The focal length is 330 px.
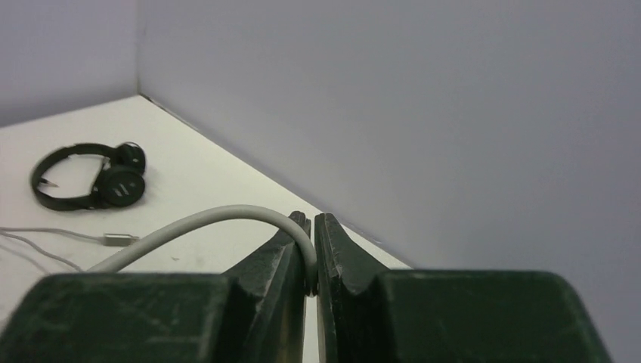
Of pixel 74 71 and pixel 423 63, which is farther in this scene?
pixel 74 71

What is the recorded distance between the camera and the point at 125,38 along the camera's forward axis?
0.755 meters

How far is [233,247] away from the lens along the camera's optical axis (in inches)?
21.85

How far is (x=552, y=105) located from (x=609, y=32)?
93 mm

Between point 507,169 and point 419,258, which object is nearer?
point 507,169

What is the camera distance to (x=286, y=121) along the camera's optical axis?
656 millimetres

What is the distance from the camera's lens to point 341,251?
0.096 meters

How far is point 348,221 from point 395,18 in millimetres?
385

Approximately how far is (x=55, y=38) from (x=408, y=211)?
764 mm

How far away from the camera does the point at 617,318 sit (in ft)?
1.620

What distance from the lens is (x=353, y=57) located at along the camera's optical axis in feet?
1.739

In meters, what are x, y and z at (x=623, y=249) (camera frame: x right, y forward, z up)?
(0.425, 0.451, -0.096)

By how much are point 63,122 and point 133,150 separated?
24.3 centimetres

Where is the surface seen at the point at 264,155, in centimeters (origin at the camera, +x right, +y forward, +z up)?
(-11.7, 72.5, 5.6)

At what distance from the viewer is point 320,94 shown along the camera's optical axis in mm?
590

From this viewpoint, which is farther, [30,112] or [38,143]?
[30,112]

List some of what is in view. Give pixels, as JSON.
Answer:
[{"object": "thin grey cable", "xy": [204, 218]}]

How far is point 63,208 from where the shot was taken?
50.4 cm
